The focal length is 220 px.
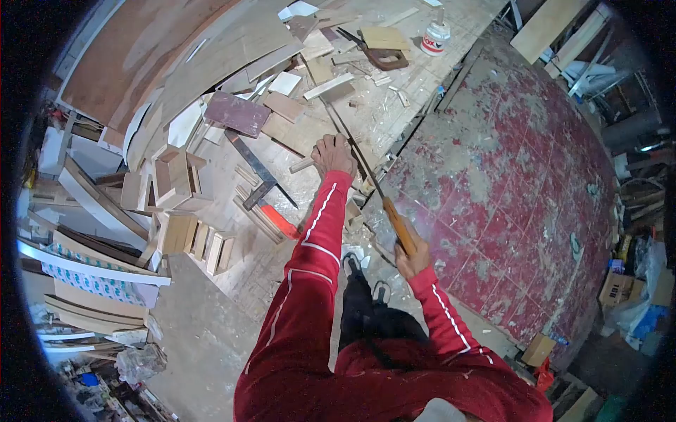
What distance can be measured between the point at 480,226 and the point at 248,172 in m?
1.21

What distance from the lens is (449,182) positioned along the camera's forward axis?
113.2 centimetres

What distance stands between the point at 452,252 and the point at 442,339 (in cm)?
87.1

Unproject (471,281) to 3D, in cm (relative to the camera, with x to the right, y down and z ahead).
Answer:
(72.5, 38.0, 111.1)

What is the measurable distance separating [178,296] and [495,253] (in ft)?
7.67

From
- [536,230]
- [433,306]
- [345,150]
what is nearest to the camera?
[433,306]

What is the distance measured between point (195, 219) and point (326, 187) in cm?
41.4

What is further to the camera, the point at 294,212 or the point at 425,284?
the point at 294,212

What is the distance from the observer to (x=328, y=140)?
1.624ft

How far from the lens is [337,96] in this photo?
0.54 m

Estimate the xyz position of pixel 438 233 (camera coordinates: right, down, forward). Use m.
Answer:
(0.496, 0.087, 1.137)

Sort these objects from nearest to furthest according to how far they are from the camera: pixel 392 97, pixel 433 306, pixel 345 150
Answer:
1. pixel 433 306
2. pixel 345 150
3. pixel 392 97

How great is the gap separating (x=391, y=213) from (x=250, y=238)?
38.8cm

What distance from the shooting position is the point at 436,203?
1.13 m

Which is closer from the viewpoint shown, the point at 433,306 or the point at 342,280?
the point at 433,306

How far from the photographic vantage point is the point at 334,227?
1.366 ft

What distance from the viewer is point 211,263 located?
480 millimetres

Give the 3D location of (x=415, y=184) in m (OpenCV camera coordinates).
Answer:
(0.361, -0.184, 1.145)

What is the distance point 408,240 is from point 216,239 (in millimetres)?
464

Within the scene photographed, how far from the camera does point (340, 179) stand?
46.9cm

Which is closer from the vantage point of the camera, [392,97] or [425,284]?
[425,284]

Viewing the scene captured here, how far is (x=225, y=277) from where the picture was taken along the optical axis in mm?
557

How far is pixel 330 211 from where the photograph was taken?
0.43m
